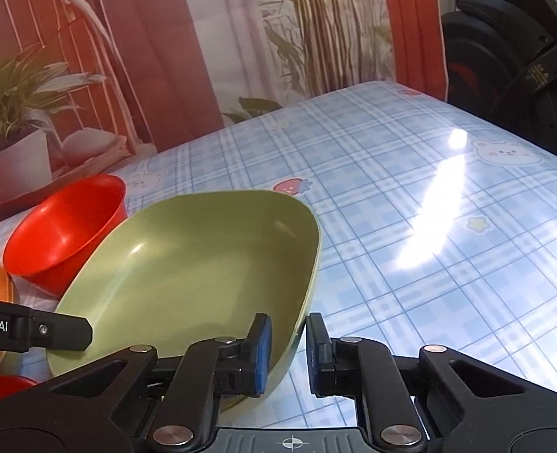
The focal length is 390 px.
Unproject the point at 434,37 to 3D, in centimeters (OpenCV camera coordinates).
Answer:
(25.7, -31.5, 55.1)

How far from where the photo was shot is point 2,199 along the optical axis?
52.1 centimetres

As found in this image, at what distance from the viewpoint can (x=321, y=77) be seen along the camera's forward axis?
1.859 feet

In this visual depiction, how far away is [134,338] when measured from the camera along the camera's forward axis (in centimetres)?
16.9

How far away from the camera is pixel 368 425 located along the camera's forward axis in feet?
0.197

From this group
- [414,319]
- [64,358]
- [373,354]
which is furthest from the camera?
[414,319]

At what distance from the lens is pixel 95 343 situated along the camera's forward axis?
0.173m

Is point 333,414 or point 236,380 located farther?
point 333,414

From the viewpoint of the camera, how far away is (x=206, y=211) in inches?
7.60

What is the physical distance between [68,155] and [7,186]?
0.123 meters

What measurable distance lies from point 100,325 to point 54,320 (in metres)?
0.032

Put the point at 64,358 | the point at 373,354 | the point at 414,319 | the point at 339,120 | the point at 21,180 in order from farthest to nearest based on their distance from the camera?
the point at 21,180
the point at 339,120
the point at 414,319
the point at 64,358
the point at 373,354

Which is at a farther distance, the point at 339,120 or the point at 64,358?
the point at 339,120

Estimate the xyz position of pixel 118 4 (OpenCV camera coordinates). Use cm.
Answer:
(-21.5, -29.5, 42.5)

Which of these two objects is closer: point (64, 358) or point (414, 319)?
point (64, 358)

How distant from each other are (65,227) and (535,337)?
0.357 m

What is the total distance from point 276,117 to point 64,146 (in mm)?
329

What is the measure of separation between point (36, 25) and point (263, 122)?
0.351 meters

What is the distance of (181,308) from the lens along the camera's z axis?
175 mm

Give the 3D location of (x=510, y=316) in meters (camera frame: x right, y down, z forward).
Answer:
(0.123, 0.048, 0.175)

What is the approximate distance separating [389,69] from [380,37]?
0.185ft

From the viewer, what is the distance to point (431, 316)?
19.0 cm

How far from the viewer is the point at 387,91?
43.6 cm
